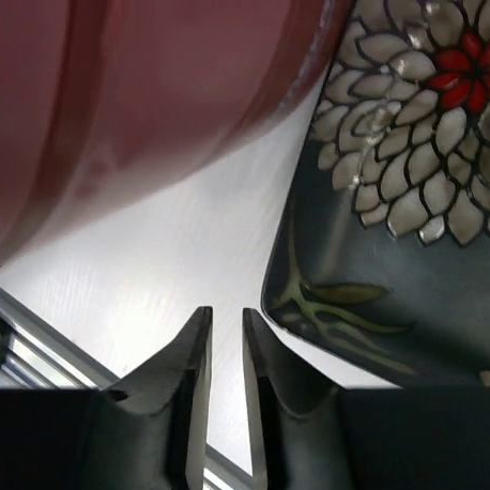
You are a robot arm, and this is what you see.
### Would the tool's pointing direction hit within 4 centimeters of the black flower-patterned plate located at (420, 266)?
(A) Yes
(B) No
B

